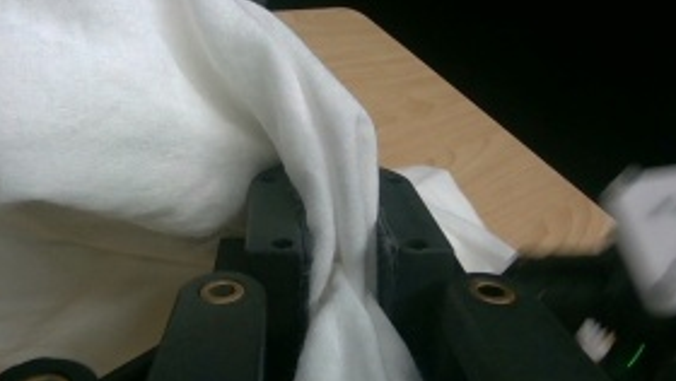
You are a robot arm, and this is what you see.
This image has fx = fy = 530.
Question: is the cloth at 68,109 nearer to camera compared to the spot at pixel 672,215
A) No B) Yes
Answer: B) Yes

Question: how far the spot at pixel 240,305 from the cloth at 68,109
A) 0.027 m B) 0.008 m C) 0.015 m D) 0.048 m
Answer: D) 0.048 m

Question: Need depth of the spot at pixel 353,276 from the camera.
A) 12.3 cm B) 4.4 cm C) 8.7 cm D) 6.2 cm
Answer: C) 8.7 cm

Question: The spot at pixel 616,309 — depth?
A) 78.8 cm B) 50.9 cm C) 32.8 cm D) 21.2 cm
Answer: D) 21.2 cm

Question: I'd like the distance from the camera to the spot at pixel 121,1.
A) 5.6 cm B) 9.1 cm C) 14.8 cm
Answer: B) 9.1 cm

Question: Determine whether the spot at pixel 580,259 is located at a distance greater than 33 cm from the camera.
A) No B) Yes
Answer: A) No

